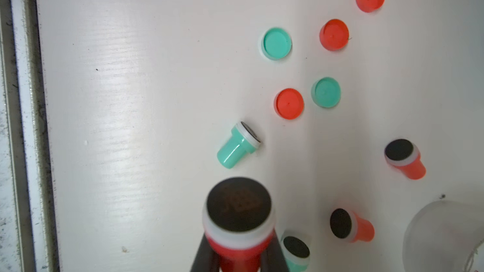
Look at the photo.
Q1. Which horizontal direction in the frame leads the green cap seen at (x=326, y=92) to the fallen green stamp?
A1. Left.

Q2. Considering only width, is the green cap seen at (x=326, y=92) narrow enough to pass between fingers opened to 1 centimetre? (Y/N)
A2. N.

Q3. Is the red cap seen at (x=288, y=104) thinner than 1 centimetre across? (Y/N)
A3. N.

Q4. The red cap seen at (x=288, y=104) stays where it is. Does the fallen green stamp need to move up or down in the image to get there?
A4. Up.

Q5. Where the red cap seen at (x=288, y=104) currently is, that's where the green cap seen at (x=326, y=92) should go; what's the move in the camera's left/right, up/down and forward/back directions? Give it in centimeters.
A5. Left: 3.6 centimetres, down: 1.1 centimetres and back: 0.4 centimetres.

